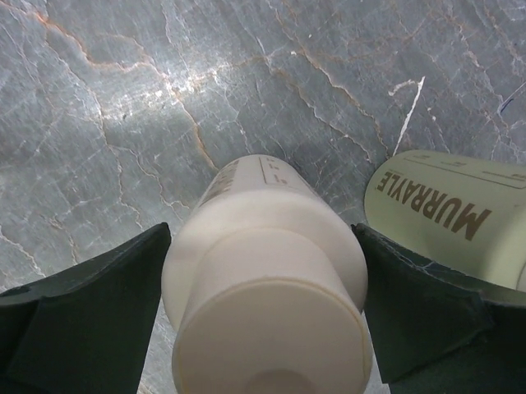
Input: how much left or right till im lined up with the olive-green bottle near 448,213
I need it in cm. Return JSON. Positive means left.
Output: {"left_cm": -8.0}
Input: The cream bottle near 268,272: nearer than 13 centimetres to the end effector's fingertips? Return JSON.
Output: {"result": true}
